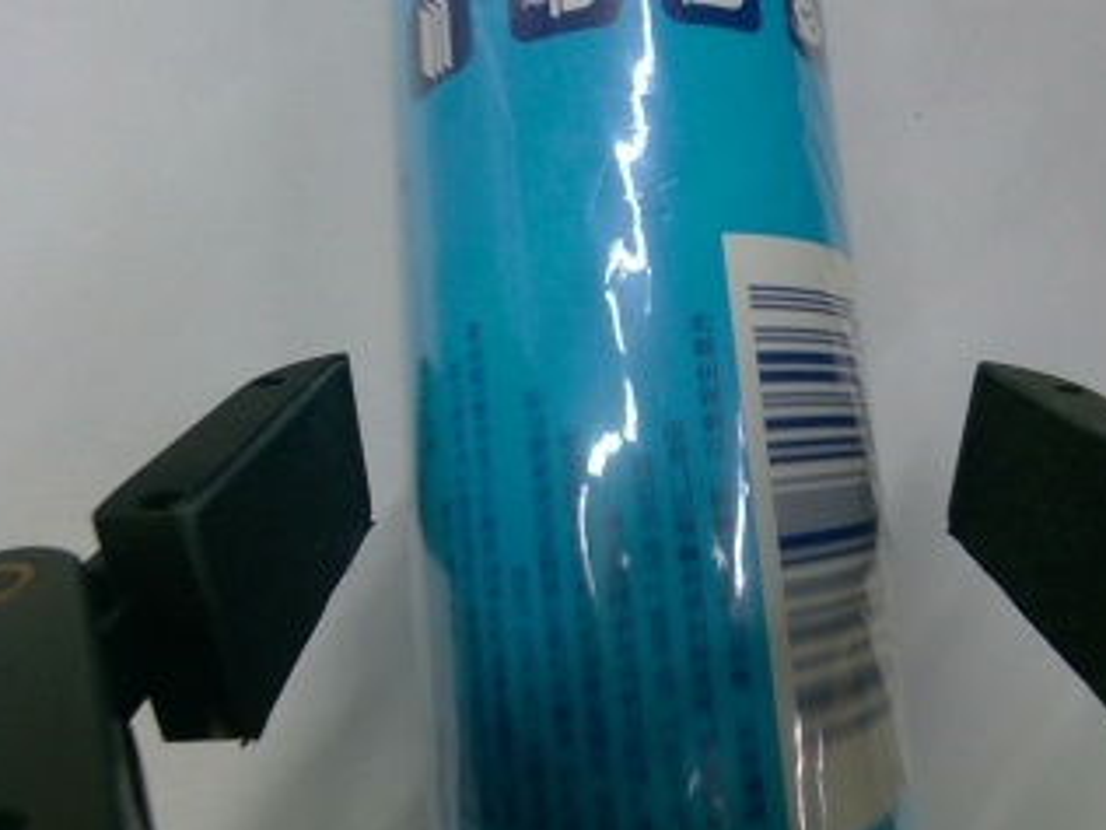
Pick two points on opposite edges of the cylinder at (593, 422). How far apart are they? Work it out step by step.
True size ≈ 4.8 cm
Edge pixels: (416, 431), (867, 409)
Size in pixels = √((867 - 416)² + (431 - 409)²) = 452 px
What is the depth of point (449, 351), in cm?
8.0
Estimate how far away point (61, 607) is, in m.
0.061
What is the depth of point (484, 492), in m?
0.076
